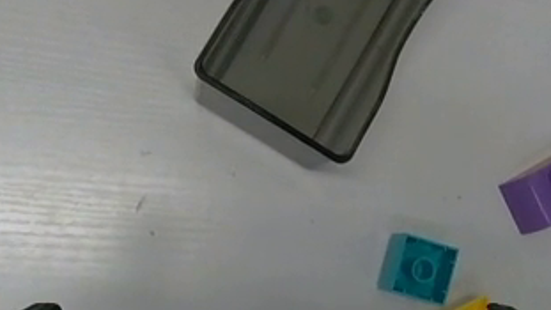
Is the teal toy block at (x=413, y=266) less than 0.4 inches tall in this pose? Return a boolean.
false
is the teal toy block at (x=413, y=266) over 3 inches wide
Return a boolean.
false
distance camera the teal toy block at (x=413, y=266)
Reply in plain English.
Looking through the camera, the teal toy block at (x=413, y=266) is about 14.3 inches away.
